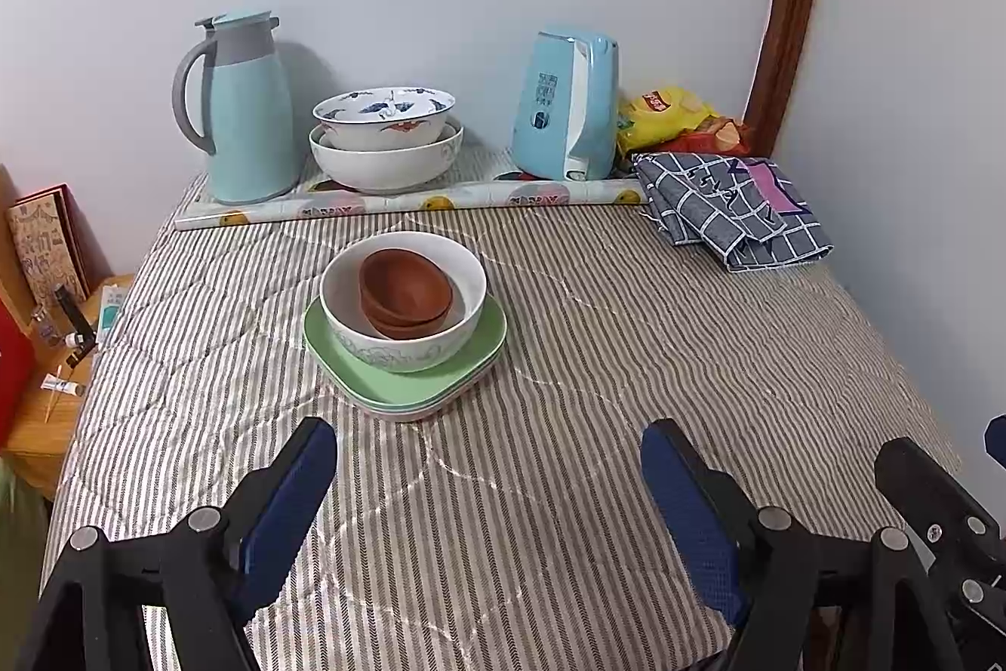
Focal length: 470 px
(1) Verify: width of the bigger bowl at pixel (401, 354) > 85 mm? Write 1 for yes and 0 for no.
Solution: 1
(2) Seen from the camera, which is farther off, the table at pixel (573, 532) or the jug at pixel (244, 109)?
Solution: the jug
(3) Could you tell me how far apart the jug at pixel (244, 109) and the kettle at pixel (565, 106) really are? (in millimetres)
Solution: Around 391 mm.
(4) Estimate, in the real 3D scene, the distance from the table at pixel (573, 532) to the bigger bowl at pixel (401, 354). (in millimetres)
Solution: Best guess: 165 mm.
